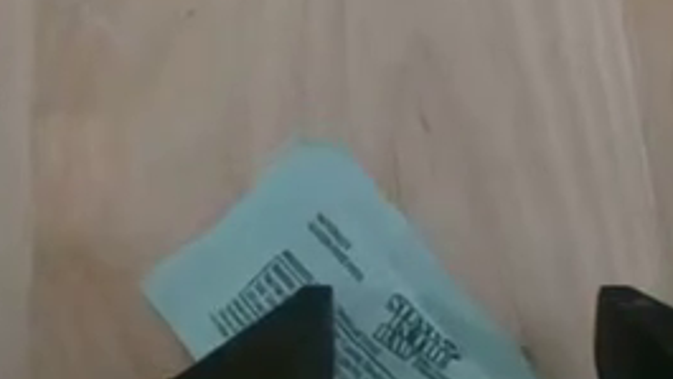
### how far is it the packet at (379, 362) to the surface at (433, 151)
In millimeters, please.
About 33 mm apart.

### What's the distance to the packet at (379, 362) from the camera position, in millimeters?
118 mm or so.

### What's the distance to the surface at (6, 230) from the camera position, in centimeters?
I'd say 11.9 cm.

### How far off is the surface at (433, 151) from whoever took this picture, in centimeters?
The depth is 12.6 cm.

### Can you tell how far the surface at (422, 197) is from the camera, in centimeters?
It's roughly 12.4 cm from the lens.

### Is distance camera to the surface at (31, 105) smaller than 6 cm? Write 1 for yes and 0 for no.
0

